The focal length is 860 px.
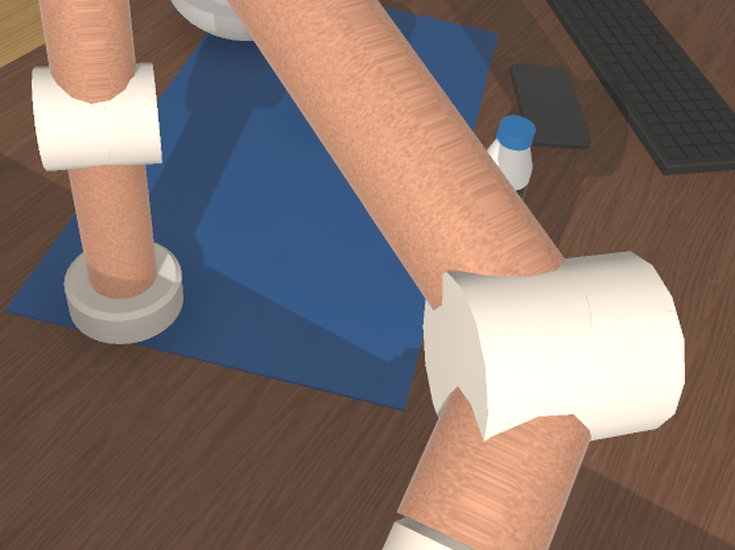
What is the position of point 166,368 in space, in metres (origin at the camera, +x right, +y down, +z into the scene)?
(-0.148, 0.069, 0.653)

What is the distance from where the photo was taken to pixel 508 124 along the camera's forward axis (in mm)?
690

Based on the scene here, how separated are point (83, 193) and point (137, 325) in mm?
118

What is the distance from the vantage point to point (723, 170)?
2.892 feet

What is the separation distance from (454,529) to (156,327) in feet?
1.44

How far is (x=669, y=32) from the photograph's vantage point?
3.506ft

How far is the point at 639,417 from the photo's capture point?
0.28 metres

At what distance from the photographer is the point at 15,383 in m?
0.63

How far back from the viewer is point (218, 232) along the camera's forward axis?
749mm

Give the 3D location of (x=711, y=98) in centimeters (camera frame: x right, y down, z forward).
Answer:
(39.1, -20.1, 94.6)

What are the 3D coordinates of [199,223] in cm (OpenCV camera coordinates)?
(-14.5, -4.5, 75.4)

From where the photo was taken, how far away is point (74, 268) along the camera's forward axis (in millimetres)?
661

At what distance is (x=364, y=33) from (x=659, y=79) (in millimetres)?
747

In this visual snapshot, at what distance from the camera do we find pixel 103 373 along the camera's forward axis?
64.5cm

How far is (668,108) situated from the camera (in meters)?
0.92

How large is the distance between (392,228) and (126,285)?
0.38m
